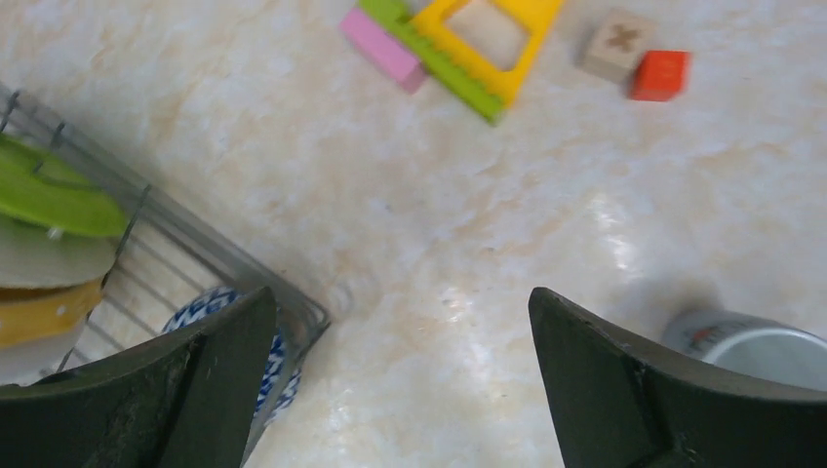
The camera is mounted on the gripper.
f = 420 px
the lime green plate at x=50, y=197 lateral side relative to the gripper = left
the green block at x=388, y=19 z-depth (mm) = 287
the dish rack at x=179, y=258 depth along approach from fingertips (mm) = 145
the dish rack at x=179, y=258 lateral offset from the fingertips (mm; positive means right) = -203
